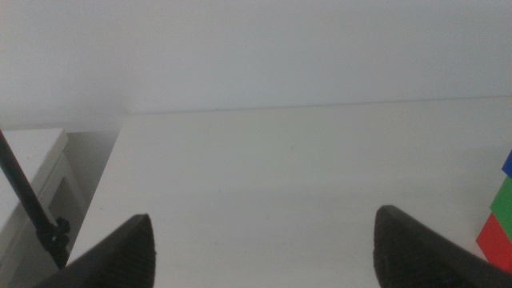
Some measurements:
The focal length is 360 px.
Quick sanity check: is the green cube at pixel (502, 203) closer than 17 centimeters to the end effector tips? No
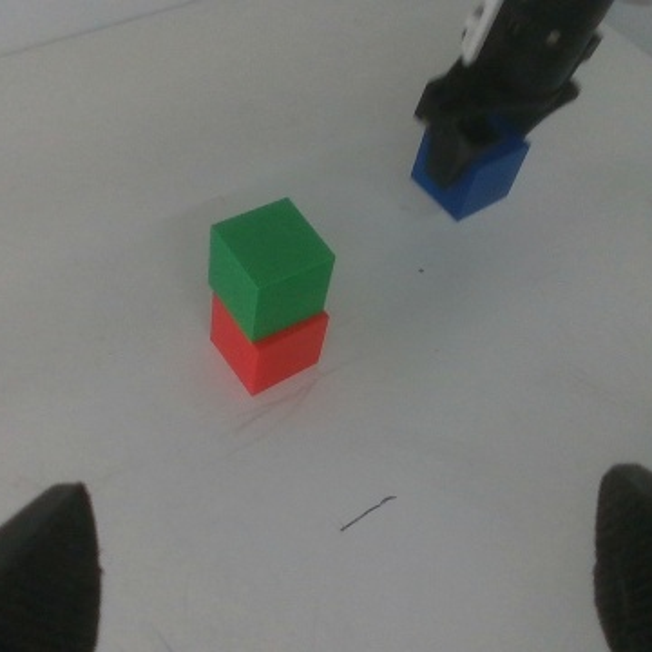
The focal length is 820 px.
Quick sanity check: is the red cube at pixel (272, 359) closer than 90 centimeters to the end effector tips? Yes
